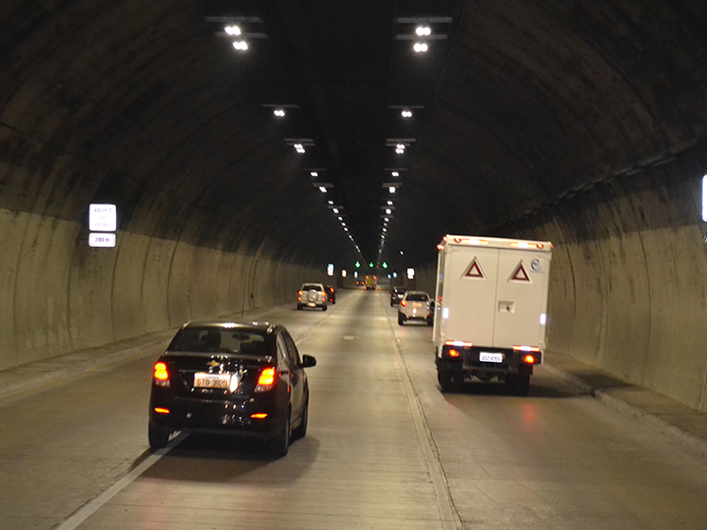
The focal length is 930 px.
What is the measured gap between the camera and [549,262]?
18.5 meters

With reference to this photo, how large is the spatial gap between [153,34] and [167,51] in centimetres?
116

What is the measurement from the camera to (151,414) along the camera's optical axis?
418 inches

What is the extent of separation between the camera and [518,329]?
1850cm

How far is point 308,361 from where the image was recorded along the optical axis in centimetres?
1239

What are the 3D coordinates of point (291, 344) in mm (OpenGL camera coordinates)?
(-833, -1071, -12446)

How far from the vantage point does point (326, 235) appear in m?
75.8

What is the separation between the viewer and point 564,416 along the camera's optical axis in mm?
15776

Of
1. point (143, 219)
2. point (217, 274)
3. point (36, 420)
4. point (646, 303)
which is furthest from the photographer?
point (217, 274)

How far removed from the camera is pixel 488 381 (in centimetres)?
2178

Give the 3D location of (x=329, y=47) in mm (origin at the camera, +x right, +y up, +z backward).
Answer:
(-439, 4026, -17248)

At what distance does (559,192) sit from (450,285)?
19.7 feet

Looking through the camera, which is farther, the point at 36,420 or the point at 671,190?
the point at 671,190

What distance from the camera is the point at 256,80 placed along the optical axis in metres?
20.5

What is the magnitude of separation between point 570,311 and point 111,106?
14245 millimetres

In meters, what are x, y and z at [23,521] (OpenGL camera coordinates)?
(-2.72, -2.11, -7.54)

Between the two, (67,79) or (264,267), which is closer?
(67,79)

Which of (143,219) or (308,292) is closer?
(143,219)

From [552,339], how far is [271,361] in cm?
1975

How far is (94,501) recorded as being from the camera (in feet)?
27.2

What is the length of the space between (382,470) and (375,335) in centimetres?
2547

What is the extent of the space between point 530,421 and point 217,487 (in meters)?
7.20

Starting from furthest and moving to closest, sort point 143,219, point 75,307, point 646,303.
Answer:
point 143,219
point 75,307
point 646,303
